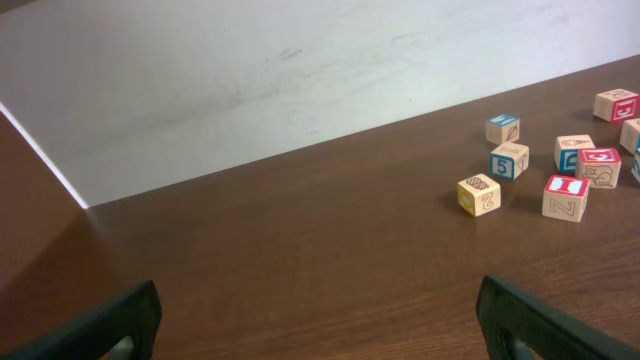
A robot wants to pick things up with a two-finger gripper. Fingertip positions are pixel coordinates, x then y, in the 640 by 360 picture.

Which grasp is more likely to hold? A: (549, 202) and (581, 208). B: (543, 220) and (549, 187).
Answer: B

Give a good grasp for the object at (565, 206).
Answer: [[533, 199], [600, 211]]

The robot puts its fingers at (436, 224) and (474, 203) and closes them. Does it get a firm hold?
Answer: No

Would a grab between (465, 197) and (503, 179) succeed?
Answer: No

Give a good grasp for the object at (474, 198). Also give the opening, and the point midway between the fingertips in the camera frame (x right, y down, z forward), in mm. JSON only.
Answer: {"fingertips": [[449, 215], [509, 189]], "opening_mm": 74, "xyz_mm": [172, 24, 350]}

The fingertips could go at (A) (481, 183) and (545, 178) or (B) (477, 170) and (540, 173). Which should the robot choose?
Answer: B

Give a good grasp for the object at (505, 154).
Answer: [[479, 168], [540, 164]]

